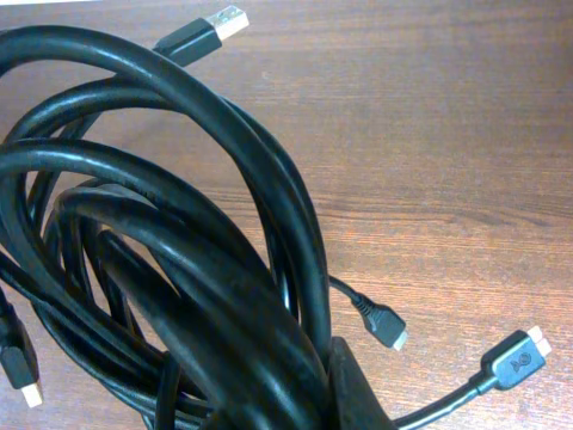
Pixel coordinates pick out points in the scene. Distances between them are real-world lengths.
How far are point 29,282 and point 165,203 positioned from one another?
65 mm

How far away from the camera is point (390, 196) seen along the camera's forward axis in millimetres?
434

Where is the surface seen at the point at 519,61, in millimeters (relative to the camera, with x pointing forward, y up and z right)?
(495, 205, 312)

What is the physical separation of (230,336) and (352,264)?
35.0cm

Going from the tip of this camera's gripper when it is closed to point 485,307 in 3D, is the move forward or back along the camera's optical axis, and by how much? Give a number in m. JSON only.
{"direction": "forward", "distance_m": 0.269}

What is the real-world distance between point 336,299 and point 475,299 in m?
0.137

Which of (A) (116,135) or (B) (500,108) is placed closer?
(B) (500,108)

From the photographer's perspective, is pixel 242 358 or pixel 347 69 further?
pixel 347 69

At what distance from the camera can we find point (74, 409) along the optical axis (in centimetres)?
38.7

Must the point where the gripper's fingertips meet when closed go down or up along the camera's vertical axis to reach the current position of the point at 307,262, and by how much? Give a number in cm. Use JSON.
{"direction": "up", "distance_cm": 2.5}

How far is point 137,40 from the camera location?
2.085 feet

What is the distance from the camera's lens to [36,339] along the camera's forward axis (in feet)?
1.397

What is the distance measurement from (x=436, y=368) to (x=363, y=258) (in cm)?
12.5

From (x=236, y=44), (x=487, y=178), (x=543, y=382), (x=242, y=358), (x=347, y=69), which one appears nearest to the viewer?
(x=242, y=358)

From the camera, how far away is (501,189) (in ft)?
1.367

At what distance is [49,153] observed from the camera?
8.4cm

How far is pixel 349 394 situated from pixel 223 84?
1.800 feet

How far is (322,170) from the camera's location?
0.465 meters

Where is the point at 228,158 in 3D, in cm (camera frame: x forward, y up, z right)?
(49.7, 7.2, -7.2)

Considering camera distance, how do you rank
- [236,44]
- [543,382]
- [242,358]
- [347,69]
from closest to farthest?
[242,358] → [543,382] → [347,69] → [236,44]

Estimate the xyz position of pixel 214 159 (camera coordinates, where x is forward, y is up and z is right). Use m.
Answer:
(0.499, 0.071, -0.091)

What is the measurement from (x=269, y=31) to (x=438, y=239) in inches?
16.16

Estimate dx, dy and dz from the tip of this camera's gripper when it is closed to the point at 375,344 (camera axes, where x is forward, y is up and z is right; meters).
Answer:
(0.271, -0.089, 0.080)

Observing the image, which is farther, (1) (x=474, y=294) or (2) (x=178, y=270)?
(1) (x=474, y=294)

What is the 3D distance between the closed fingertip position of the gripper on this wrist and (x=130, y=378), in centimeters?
6.2

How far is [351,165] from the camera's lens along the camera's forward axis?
46.2cm

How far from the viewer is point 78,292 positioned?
0.379ft
